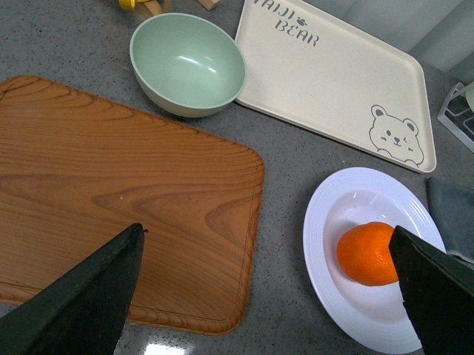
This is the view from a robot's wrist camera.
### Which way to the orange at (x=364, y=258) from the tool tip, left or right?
Hmm, right.

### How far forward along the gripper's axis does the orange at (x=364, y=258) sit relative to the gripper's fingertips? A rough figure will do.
Something like 6 inches.

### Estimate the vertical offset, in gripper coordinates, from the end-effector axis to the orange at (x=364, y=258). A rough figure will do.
Shift 6 inches down.

